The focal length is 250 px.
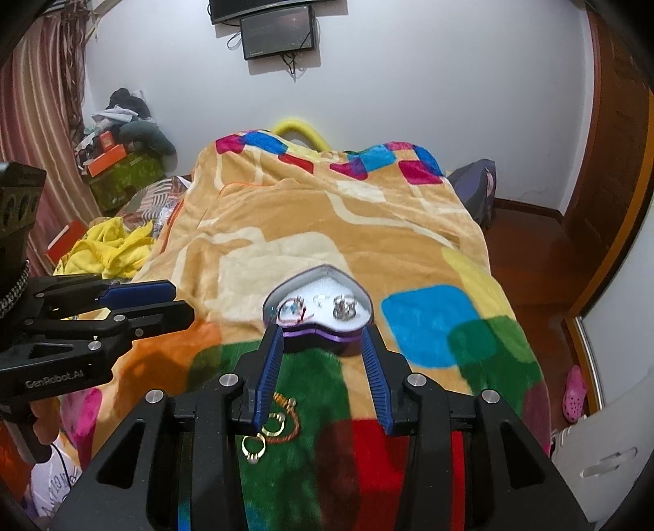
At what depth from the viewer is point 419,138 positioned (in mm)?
1249

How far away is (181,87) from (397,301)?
1.796 meters

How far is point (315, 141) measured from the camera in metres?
1.333

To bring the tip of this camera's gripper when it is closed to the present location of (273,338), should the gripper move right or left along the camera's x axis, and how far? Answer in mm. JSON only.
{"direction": "left", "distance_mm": 21}

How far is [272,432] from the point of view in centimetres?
16.7

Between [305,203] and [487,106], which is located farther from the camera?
[487,106]

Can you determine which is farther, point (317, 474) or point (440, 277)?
point (440, 277)

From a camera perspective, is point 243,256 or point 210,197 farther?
point 210,197

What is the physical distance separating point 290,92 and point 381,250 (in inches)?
52.11

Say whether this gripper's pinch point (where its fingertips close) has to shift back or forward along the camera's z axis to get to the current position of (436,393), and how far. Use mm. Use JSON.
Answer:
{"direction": "back", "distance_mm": 61}

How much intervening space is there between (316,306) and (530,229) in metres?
1.807

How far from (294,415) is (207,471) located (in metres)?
0.153

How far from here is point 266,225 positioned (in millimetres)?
370

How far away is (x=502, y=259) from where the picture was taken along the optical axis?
3.588ft

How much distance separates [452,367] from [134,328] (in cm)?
24.1

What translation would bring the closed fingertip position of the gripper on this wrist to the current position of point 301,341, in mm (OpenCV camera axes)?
(-16, 25, 85)

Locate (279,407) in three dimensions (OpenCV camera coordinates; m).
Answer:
(-0.032, 0.112, 0.184)

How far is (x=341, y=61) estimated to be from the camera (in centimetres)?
100.5

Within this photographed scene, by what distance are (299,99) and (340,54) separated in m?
0.362

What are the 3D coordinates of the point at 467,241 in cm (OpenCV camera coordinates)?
(31.1, -6.1, 46.0)

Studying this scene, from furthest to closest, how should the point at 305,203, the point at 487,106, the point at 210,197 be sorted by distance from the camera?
1. the point at 487,106
2. the point at 210,197
3. the point at 305,203

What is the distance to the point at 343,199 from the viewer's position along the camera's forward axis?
1.332 ft

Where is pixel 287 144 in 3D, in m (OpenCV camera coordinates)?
(-0.103, -0.419, 0.762)

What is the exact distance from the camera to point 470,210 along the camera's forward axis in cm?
116.1

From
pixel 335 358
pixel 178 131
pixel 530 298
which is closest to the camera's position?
pixel 335 358

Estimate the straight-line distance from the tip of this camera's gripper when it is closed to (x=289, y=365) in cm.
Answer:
10.3

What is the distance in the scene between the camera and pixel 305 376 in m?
0.204
